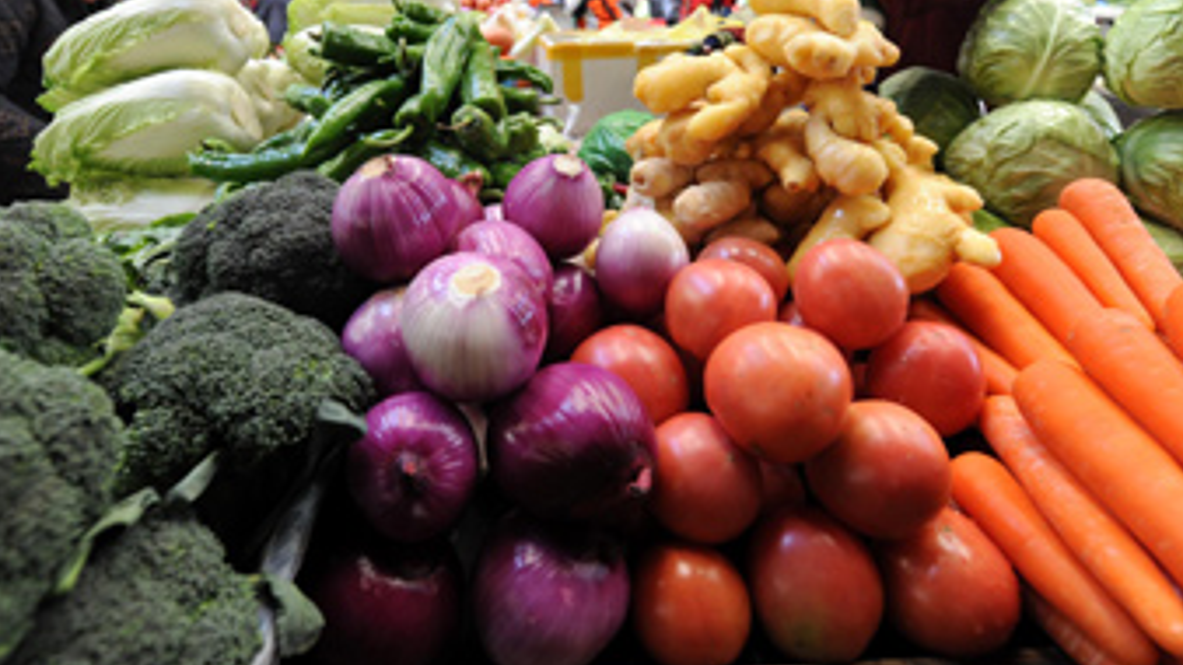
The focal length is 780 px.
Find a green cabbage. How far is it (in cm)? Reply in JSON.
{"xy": [145, 127], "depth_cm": 77.8}
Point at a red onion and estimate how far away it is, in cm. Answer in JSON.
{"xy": [572, 446], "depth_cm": 39.9}
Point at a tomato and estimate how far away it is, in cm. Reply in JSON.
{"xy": [813, 586], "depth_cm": 42.0}
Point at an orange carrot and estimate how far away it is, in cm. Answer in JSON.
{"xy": [1149, 495], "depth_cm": 42.6}
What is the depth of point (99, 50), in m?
0.810
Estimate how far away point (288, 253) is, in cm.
50.1
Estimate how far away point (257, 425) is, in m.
0.383
